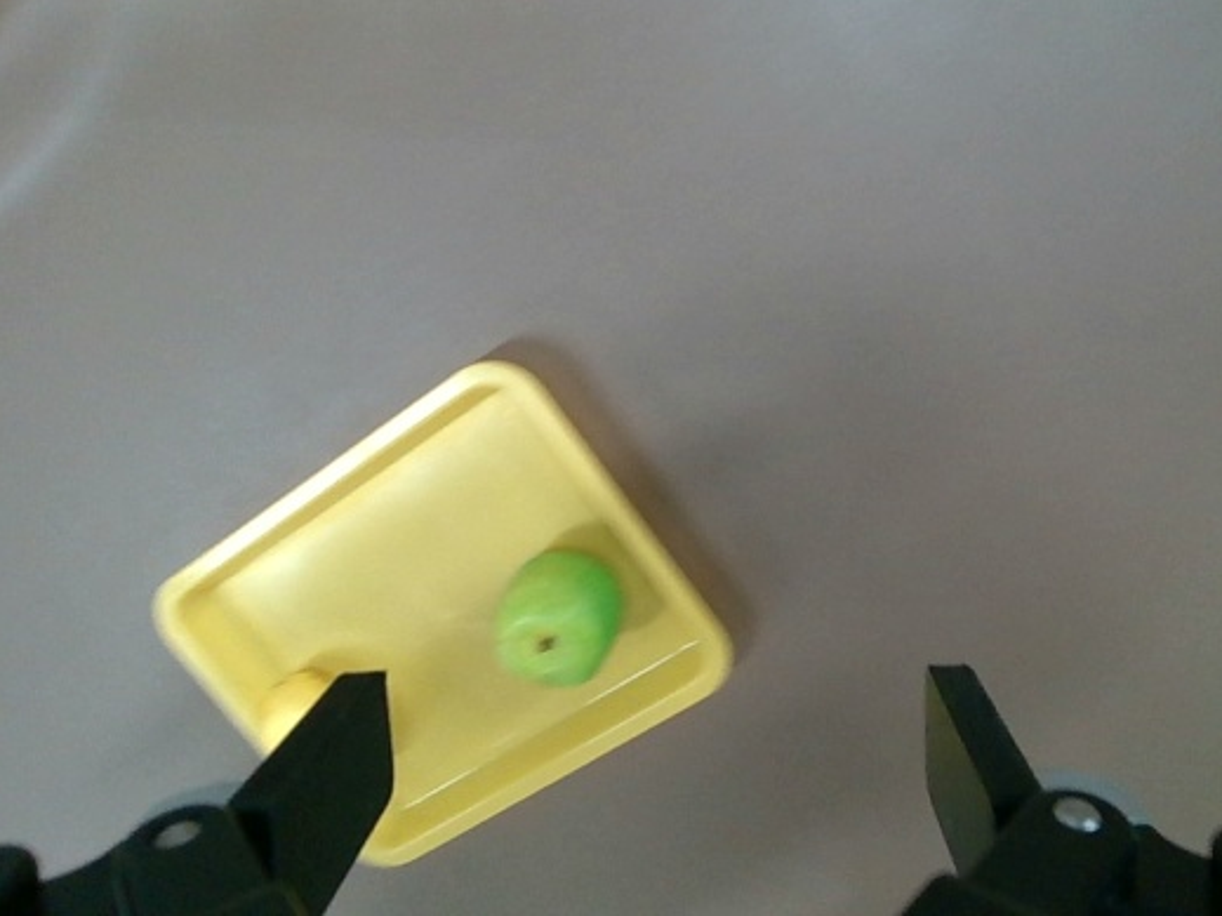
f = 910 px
If the camera stays put, does the tray at [387, 528] need to go right or left to end up horizontally centred? Return JSON.
=> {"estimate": "right"}
With an aperture of 3cm, is the gripper wide enough for the apple at [561, 615]? Return JSON.
=> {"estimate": false}
what move in the camera's directions, left/right, up/down and forward/back, gets the apple at [561, 615] to where the tray at [387, 528] is? (in centimeters) Count right and up and forward as positive. Return JSON.
=> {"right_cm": -13.1, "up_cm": 3.8, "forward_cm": 7.1}
